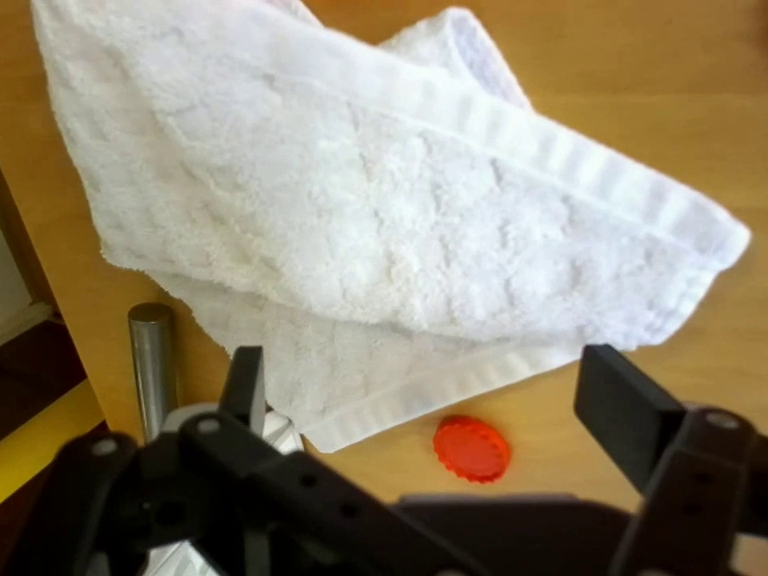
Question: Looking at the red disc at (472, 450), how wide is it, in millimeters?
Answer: 32

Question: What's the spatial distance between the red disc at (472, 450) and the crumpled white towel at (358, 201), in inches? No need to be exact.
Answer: 5

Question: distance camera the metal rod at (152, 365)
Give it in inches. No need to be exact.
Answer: 13

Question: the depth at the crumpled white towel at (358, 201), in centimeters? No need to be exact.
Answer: 17

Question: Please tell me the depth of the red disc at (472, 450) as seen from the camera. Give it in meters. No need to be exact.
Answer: 0.25

